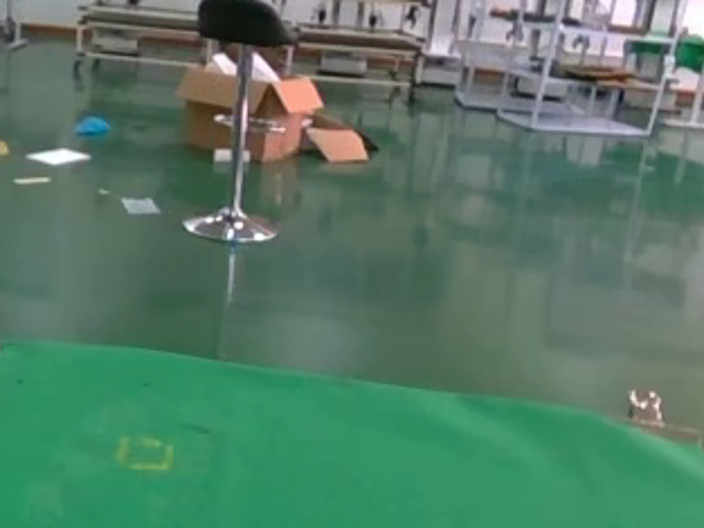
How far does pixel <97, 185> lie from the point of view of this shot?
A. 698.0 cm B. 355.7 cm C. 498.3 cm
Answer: B
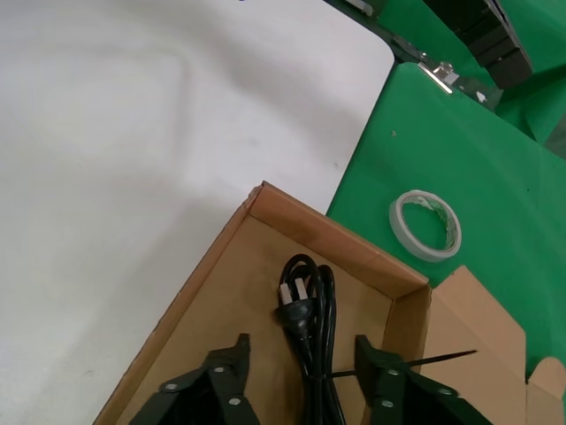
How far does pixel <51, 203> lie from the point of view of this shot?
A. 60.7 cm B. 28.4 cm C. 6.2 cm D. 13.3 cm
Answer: B
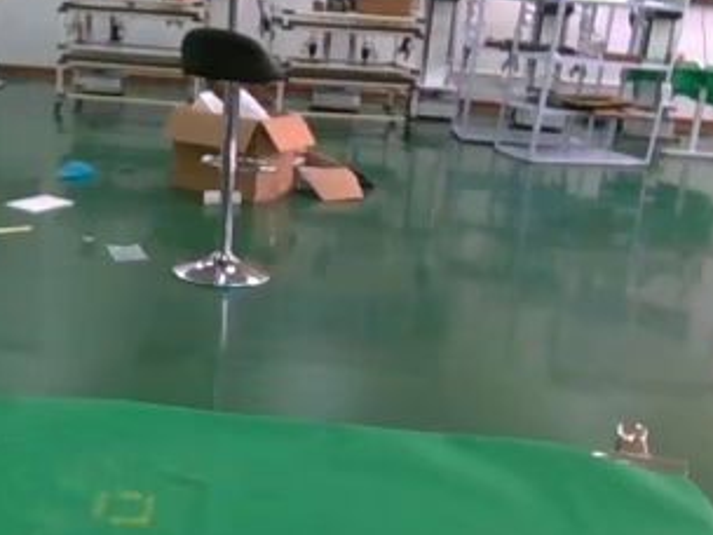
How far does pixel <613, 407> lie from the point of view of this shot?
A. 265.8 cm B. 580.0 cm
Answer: A
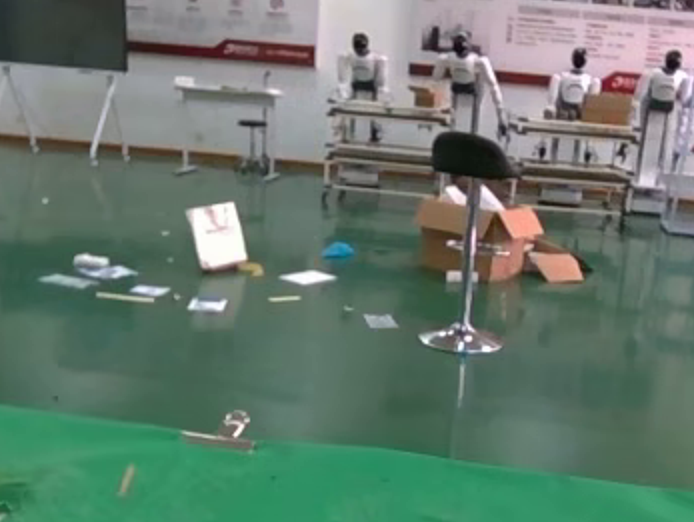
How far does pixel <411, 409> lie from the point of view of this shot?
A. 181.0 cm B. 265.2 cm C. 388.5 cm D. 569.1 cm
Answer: B
